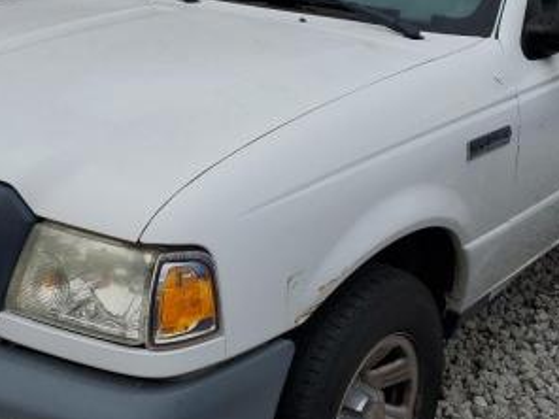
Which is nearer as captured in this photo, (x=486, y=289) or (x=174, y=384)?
(x=174, y=384)

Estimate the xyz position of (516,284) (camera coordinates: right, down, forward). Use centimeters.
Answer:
(109, 34, 439)

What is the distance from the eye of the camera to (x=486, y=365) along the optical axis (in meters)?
3.65

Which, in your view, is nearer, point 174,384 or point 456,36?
point 174,384

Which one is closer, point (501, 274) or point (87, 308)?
point (87, 308)

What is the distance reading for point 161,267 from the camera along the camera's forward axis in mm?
1836

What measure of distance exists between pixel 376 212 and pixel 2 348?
0.90 m

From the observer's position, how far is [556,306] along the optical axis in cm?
418

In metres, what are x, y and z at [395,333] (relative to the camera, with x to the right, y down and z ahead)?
(0.29, 0.31, 2.43)

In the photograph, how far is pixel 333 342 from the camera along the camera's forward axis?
2.20m

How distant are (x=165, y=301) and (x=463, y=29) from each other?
1.40 meters

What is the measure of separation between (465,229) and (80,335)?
3.96 feet

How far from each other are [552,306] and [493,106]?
1764 mm

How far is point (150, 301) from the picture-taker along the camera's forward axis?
184 centimetres

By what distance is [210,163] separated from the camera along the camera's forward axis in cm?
194

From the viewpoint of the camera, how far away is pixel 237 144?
6.56ft

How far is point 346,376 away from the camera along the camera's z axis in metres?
2.24

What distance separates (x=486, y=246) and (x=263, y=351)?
1.05m

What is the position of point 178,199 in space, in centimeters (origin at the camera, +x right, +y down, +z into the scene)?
(-20, -2, 185)

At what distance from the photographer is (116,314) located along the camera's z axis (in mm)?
1870

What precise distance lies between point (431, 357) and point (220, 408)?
2.89ft
